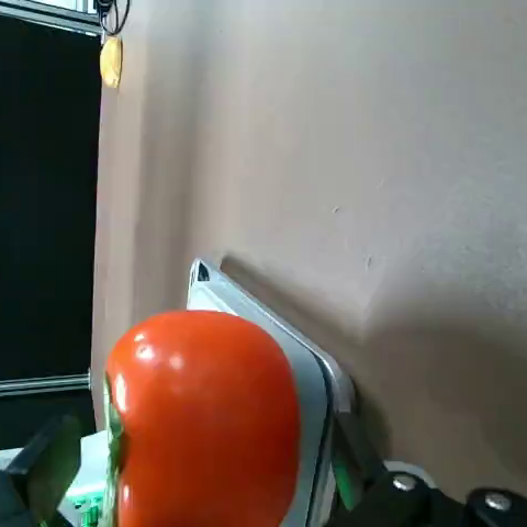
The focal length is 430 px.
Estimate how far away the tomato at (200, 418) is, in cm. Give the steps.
Real size ≈ 5.6 cm
Endpoints: (120, 418), (299, 418)
Size in the image = 299 - 120 = 179 px
Depth = focal length * real size / size in the image = 430 * 5.6 / 179 = 13.5 cm
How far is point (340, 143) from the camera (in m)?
0.196
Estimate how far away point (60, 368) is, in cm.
142.9
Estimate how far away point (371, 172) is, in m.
0.177
